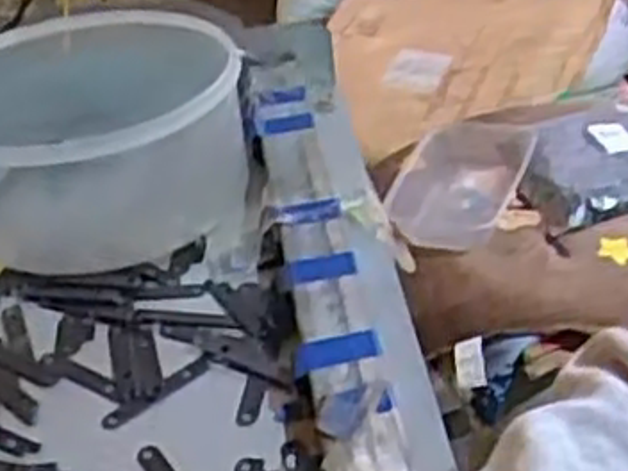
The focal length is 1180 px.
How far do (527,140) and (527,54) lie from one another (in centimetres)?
95.7

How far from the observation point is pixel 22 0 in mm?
2845

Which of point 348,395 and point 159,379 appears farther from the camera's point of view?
point 159,379

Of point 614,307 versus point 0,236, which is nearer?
point 0,236

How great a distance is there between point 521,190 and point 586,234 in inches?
3.03

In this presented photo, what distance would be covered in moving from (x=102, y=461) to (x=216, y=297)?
10.8cm

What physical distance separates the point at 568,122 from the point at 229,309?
2.223ft

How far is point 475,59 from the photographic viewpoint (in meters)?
2.066

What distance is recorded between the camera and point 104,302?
0.533m

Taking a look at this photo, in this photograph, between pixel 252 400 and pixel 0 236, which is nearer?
pixel 252 400

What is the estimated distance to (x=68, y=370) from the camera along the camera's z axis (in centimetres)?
49.6

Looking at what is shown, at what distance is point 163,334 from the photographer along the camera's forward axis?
51.0cm

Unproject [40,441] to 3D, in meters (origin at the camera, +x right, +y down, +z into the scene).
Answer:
(-0.105, 0.079, 0.457)

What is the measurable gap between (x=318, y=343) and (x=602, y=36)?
1.739 metres

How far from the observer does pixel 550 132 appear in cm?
110.2

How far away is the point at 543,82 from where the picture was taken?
202.9 centimetres

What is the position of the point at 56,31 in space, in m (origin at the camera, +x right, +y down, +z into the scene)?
(-0.130, -0.103, 0.624)

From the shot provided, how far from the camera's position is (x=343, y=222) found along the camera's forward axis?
0.533 metres

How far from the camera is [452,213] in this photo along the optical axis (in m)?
1.077

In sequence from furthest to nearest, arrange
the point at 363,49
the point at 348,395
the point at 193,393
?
1. the point at 363,49
2. the point at 193,393
3. the point at 348,395

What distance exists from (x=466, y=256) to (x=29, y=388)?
1.942 feet

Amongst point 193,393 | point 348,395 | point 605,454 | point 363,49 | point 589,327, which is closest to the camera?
point 605,454

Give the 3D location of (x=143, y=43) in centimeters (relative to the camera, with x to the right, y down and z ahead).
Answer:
(-8.7, -9.9, 63.3)
